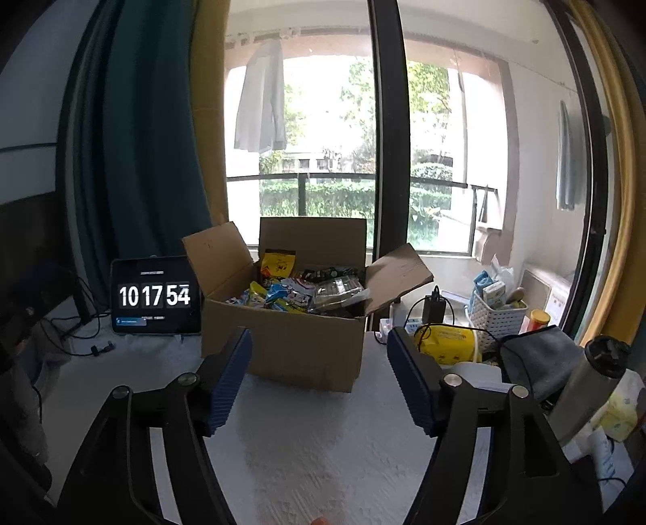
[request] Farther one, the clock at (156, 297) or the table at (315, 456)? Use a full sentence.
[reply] Seen from the camera, of the clock at (156, 297) and the table at (315, 456) the further one is the clock.
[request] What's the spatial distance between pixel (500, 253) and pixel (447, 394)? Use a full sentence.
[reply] The distance from pixel (500, 253) to pixel (447, 394) is 92.7in.
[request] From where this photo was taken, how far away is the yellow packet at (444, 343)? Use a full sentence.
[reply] The z-distance from the camera to the yellow packet at (444, 343) is 15.0in.
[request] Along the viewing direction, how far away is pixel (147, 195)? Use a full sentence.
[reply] The distance from the camera to pixel (147, 195) is 18.1in.
